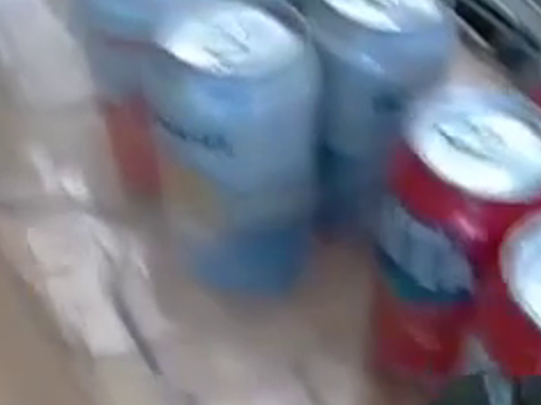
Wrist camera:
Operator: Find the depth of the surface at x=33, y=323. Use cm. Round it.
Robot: Roughly 36 centimeters.
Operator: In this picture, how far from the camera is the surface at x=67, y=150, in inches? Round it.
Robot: 18 inches from the camera.
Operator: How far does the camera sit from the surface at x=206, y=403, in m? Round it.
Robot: Its depth is about 0.33 meters.
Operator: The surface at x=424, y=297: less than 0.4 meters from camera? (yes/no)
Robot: Yes
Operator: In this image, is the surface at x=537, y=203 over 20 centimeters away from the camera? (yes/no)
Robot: Yes
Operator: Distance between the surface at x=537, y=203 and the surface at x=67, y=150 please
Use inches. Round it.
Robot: About 11 inches, straight-line.
